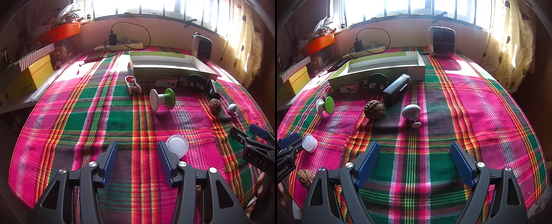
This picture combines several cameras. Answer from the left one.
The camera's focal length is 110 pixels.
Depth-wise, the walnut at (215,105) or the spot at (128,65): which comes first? The walnut at (215,105) is closer to the camera.
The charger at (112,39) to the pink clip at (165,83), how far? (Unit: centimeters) Around 44.0 cm.
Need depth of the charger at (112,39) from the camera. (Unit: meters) Approximately 0.430 m.
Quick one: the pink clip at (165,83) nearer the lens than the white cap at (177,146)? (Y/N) N
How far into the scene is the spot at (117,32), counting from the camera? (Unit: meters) Estimated at 0.470 m.
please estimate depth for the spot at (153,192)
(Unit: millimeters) It's 89 mm away.
